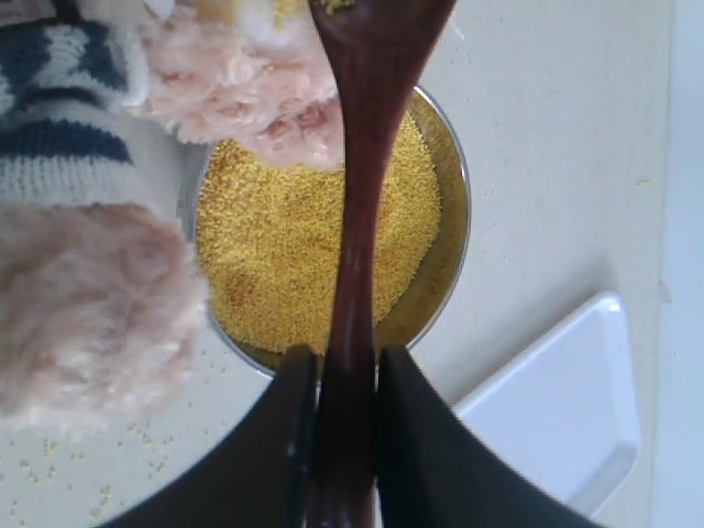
<question>Guess how far the point at 24,114 is from the lens. In centimeters, please. Just the number.</question>
<answer>11.6</answer>
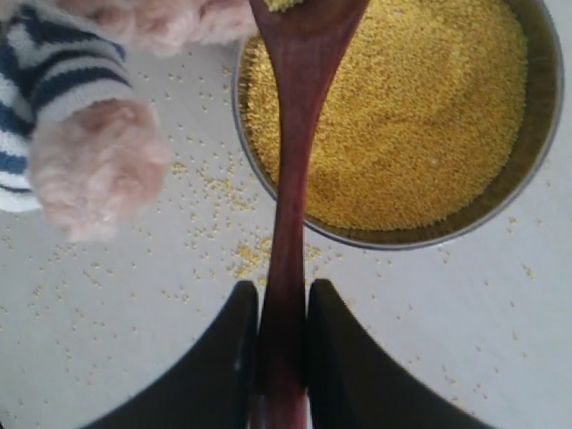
<question>Guess how far the point at 133,239 is from the lens. In centimeters, please. Just the number.</question>
<answer>28.2</answer>
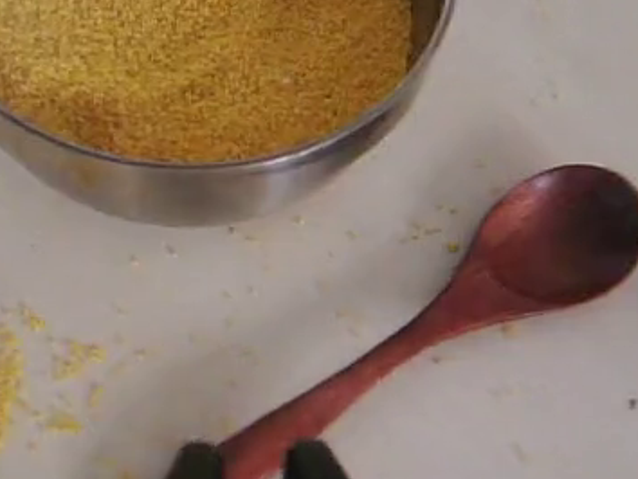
<question>Guess how far the point at 143,96 is from the lens. In centimeters, please. Just the number.</question>
<answer>22.6</answer>
